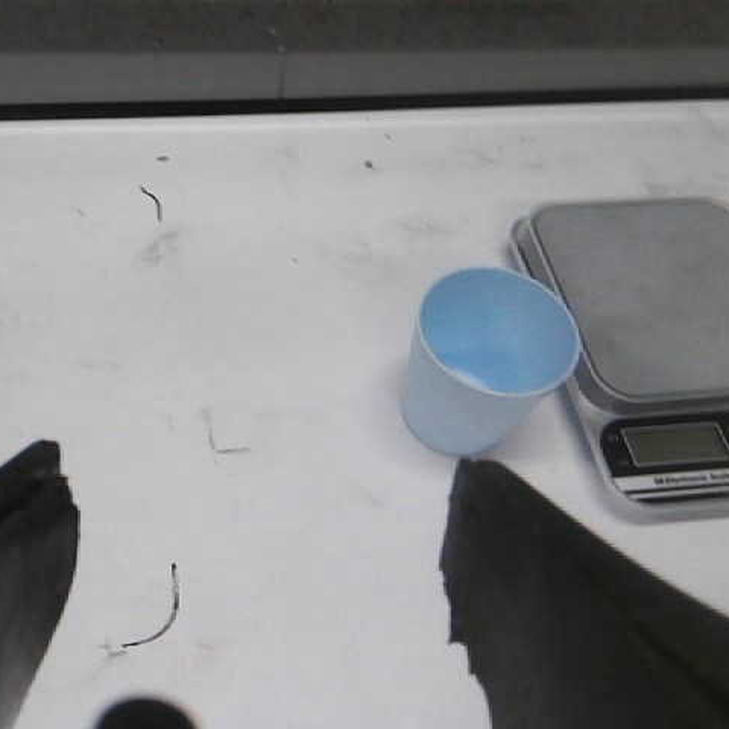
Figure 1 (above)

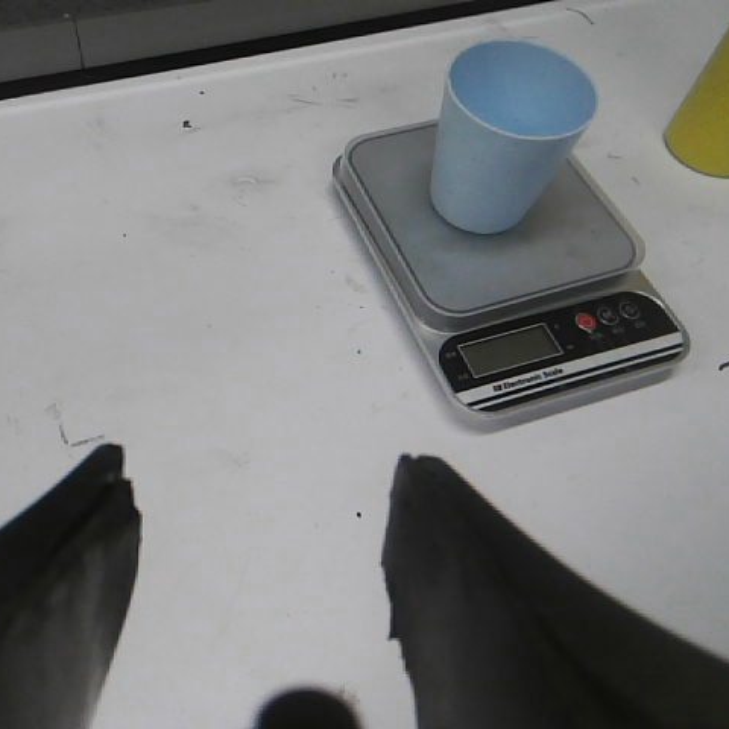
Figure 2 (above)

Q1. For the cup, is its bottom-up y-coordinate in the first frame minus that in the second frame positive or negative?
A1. Negative.

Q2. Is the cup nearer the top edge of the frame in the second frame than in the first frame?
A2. Yes.

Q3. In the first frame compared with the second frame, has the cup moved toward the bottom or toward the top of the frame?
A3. Toward the bottom.

